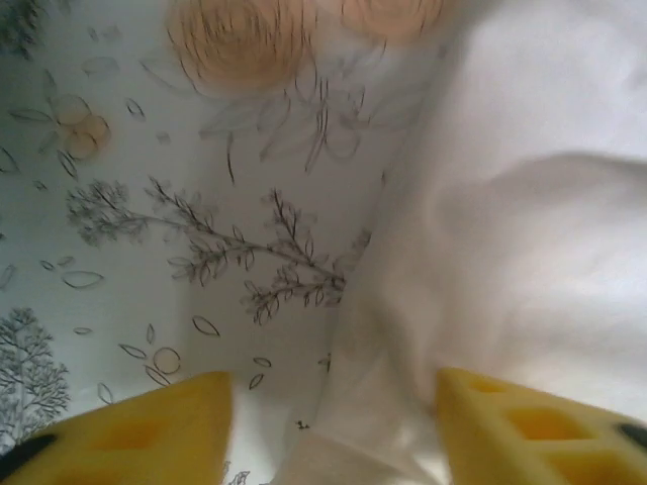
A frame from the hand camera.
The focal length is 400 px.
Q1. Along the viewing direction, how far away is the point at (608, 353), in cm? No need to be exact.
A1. Roughly 10 cm

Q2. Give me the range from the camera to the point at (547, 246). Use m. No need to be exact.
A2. Roughly 0.10 m

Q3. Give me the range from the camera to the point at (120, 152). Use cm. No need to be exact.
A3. Roughly 11 cm

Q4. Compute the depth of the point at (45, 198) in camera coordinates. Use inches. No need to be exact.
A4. Roughly 4 in

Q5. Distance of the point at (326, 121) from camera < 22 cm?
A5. Yes

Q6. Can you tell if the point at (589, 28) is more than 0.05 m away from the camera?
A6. Yes

